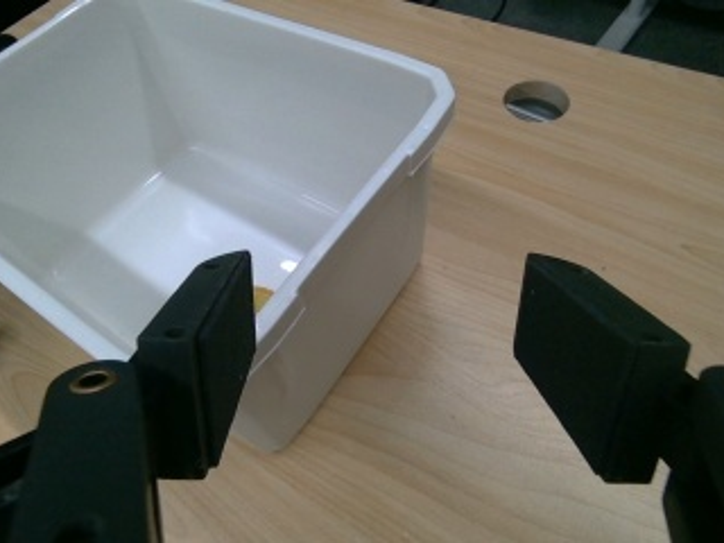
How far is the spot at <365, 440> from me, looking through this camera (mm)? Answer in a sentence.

Its depth is about 260 millimetres.

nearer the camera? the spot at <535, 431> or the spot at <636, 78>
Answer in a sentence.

That's the spot at <535, 431>.

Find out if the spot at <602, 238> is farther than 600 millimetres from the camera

No

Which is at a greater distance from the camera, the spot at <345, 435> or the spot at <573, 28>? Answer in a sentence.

The spot at <573, 28> is more distant.

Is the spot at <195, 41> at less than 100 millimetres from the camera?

No

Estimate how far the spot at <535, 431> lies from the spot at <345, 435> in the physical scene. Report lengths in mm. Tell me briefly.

Best guess: 98 millimetres.

